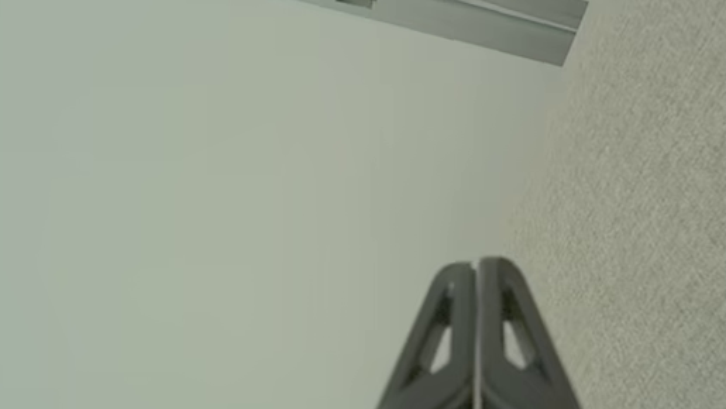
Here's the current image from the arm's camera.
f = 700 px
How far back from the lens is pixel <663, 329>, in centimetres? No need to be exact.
Approximately 24 centimetres
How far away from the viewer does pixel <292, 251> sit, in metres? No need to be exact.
Approximately 0.90 metres
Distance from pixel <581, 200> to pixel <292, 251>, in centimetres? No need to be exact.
Approximately 60 centimetres
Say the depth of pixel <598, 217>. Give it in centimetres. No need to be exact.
Approximately 32 centimetres
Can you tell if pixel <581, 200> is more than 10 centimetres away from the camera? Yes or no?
Yes
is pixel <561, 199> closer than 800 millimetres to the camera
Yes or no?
Yes
